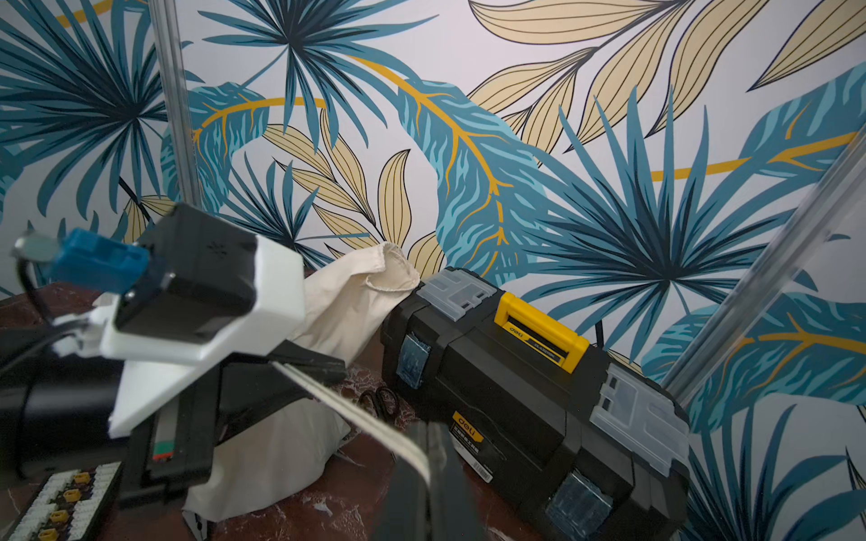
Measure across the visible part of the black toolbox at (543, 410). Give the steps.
Real size ≈ 24.6 cm
Edges: (483, 478), (598, 349)
Apparent size = √((598 - 483)² + (478 - 349)²) = 173 px
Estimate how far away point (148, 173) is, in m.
0.728
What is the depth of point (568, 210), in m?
0.559
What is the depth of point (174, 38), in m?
0.671
